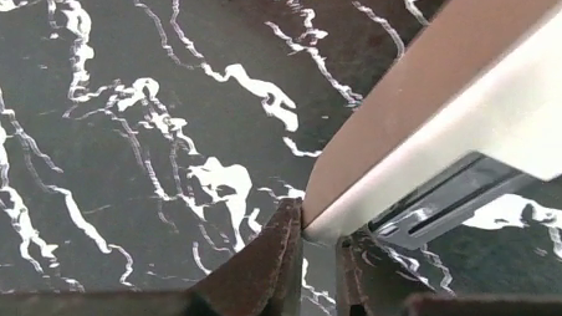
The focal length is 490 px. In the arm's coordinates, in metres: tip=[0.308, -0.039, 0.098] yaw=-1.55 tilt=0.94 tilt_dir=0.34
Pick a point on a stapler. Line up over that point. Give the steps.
Stapler: at (510, 36)
Spot straight below the gripper: (393, 195)
Gap right in the image ≈ 0.058 m
Gap up in the image ≈ 0.034 m
Image right, in the arm's axes = (cos(yaw), sin(yaw)) = (cos(-1.55), sin(-1.55)) = (0.021, -1.000)
Image up, in the arm's axes = (-sin(yaw), cos(yaw)) = (1.000, 0.021)
Move = gap right × image right + gap up × image up = 0.058 × (0.021, -1.000) + 0.034 × (1.000, 0.021) = (0.035, -0.057) m
Goal = tip + move = (0.308, -0.039) + (0.035, -0.057) = (0.343, -0.096) m
Length of the move = √(0.035² + (-0.057)²) = 0.067 m
Lined up before moving (within 0.02 m)? 0.067 ≥ 0.02, so no
